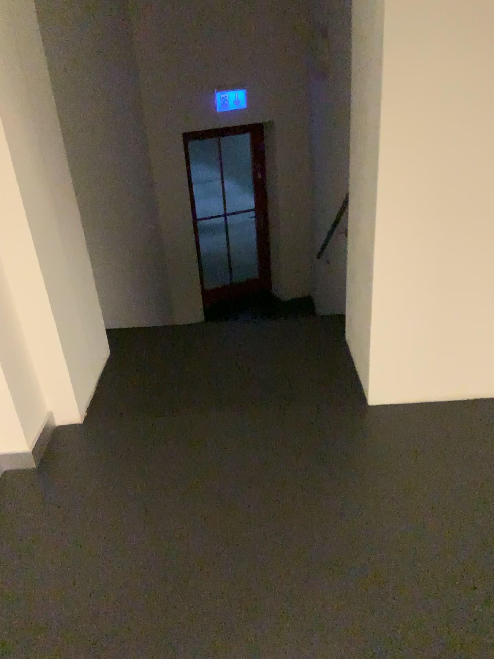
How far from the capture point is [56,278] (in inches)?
85.1

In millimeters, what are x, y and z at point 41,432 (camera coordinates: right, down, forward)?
(-815, 438, 2184)

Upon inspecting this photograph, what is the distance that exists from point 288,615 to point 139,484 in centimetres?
74

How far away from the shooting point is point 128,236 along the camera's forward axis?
432cm

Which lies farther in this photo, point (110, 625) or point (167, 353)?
point (167, 353)

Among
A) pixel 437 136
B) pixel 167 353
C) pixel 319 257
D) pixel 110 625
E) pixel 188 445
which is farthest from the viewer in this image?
pixel 319 257

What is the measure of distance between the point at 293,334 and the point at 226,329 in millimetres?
377

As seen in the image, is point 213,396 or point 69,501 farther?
point 213,396

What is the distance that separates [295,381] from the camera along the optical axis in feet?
8.27

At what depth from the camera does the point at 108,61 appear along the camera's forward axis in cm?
395

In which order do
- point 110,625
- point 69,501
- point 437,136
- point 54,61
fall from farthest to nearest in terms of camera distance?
point 54,61 → point 69,501 → point 437,136 → point 110,625

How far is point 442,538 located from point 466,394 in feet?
2.45

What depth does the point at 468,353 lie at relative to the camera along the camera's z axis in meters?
2.18

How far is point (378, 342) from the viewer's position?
84.4 inches

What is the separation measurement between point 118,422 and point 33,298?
0.65m

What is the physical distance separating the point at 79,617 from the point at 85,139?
2.69 metres

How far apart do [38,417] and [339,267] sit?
276 cm

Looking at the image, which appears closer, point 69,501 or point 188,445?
point 69,501

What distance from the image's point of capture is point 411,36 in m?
1.66

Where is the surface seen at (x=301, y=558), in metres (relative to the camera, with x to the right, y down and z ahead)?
(0.17, 0.72, 1.67)

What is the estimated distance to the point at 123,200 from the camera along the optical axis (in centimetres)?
416

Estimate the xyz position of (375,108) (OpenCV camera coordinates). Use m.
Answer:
(0.42, -0.69, 1.76)

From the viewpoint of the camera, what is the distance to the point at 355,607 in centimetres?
151
